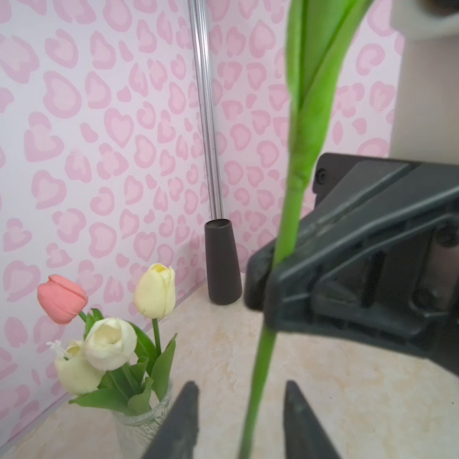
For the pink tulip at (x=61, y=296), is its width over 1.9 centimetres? Yes
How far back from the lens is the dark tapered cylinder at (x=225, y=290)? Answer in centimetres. 74.5 centimetres
